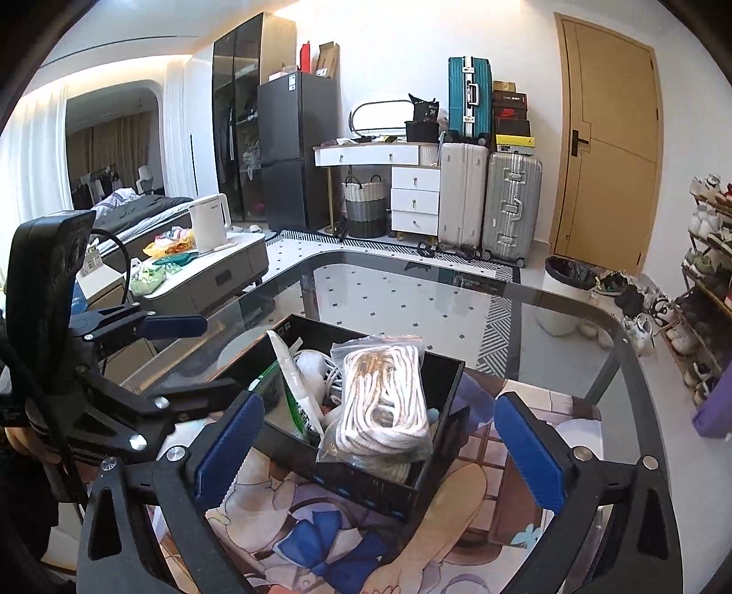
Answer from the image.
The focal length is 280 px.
The z-distance from the camera to the spot at pixel column 330, row 94 is 1.84m.
Of the spot at pixel column 231, row 255 and the spot at pixel column 346, row 190, the lower depth value goes to the spot at pixel column 231, row 255.
The range from the camera to the spot at pixel column 353, row 241 is 2.06m.
Measured from the camera, the closer of the spot at pixel column 562, row 131 and the spot at pixel column 356, row 448 is the spot at pixel column 356, row 448.
The camera sees the spot at pixel column 352, row 387 at a depth of 0.18m.
The estimated distance from the spot at pixel column 356, row 448 to the spot at pixel column 346, row 190 is 2.13m.
Measured in 3D, the distance from the spot at pixel column 352, row 387 to the spot at pixel column 231, row 255 is 0.98m.
